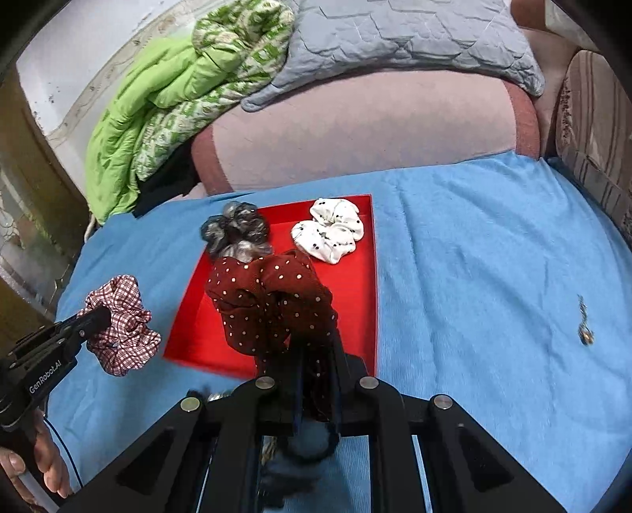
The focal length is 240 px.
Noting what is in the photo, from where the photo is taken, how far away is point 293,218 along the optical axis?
351 millimetres

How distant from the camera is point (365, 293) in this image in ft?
0.847

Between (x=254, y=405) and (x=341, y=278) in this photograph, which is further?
(x=341, y=278)

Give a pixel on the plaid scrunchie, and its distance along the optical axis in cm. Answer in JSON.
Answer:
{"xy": [123, 324], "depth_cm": 14.8}

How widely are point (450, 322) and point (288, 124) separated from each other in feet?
1.348

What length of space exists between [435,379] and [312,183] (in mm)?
387

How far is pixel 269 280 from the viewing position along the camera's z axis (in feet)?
0.321

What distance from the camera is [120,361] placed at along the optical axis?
0.143 meters

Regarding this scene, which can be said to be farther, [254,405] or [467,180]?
[467,180]

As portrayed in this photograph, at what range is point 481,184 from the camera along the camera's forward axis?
1.021 ft

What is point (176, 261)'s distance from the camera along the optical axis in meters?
0.387

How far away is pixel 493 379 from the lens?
16.3 cm

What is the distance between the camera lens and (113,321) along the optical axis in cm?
14.8

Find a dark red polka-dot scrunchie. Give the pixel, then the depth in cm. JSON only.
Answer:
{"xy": [273, 304], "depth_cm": 10.3}

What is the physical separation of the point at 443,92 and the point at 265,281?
18.49 inches

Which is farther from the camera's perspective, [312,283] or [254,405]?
[312,283]

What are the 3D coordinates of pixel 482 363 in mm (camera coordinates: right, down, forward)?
(161, 86, 176)

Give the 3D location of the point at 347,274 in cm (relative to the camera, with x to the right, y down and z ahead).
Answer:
(4.2, 0.3, 27.8)

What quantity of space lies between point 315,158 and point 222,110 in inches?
8.92
